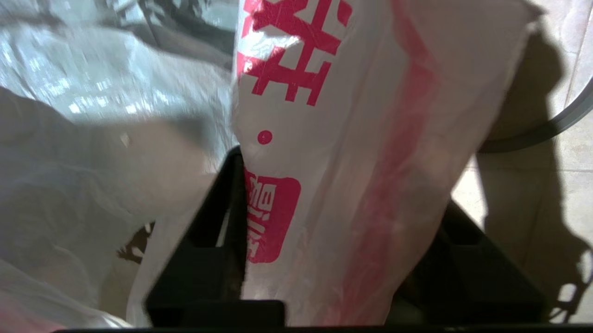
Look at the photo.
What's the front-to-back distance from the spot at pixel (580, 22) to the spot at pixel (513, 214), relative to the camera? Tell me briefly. 113 millimeters more distance.
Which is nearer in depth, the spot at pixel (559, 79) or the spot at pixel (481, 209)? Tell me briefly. the spot at pixel (559, 79)
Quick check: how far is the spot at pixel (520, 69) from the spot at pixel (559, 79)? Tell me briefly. Just about 48 millimeters.
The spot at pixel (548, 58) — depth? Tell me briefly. That's 369 millimeters.
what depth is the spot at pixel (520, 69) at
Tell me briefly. I'd say 382 millimeters.
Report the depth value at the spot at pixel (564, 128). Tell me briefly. I'd estimate 396 millimeters.
